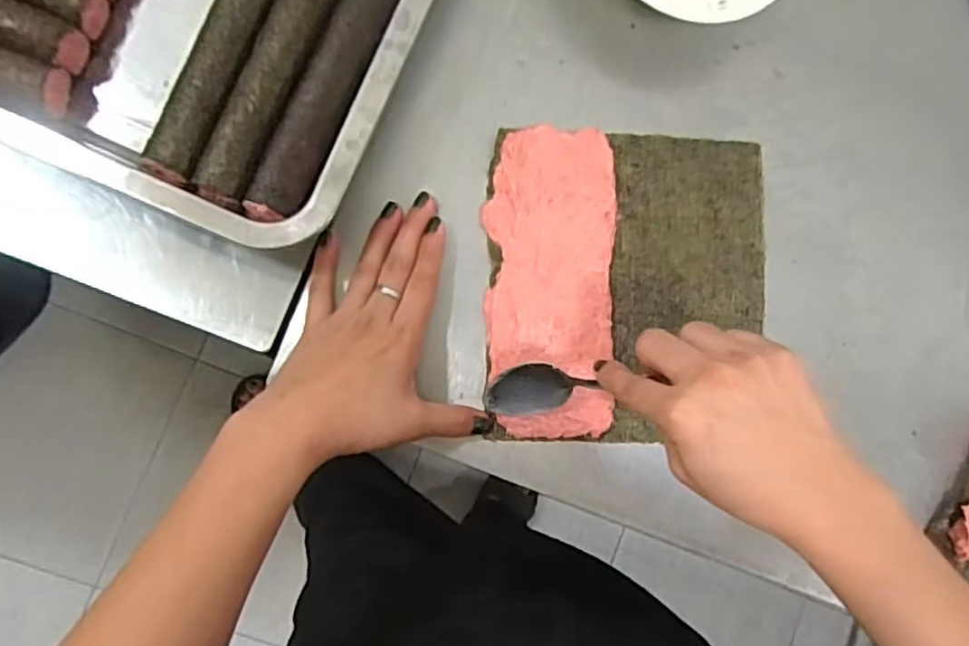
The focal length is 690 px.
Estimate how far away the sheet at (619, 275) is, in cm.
44.7
